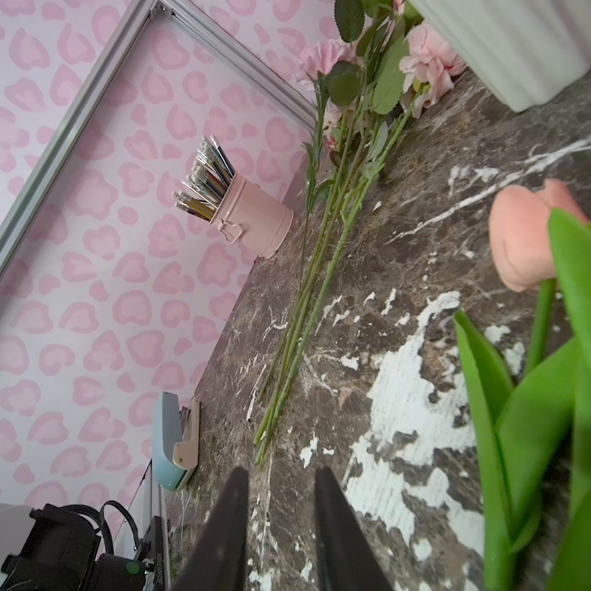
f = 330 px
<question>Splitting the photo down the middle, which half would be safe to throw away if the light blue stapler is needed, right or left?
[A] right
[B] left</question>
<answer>[A]</answer>
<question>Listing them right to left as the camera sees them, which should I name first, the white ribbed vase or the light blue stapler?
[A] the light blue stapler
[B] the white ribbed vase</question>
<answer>[B]</answer>
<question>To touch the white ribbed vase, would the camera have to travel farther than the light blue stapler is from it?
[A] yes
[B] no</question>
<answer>[B]</answer>
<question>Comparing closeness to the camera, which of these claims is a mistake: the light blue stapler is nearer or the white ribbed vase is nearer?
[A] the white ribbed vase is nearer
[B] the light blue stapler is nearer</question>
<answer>[B]</answer>
